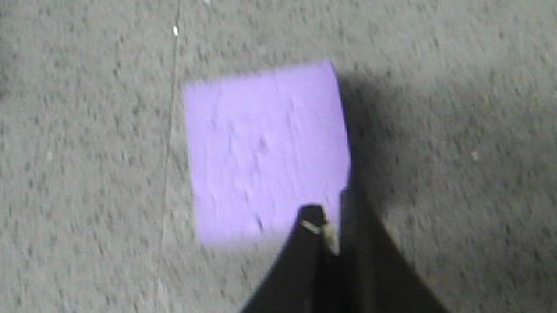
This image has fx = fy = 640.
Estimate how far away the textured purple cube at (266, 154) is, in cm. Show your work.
True size: about 6.0 cm
Opposite edges: (255, 74), (279, 235)
Size in pixels = sqrt((279 - 255)^2 + (235 - 74)^2) = 163 px
Depth = focal length * true size / size in pixels = 640 * 6.0 / 163 = 23.6 cm
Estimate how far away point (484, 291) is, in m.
0.270
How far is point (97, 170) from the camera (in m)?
0.294
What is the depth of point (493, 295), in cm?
26.9
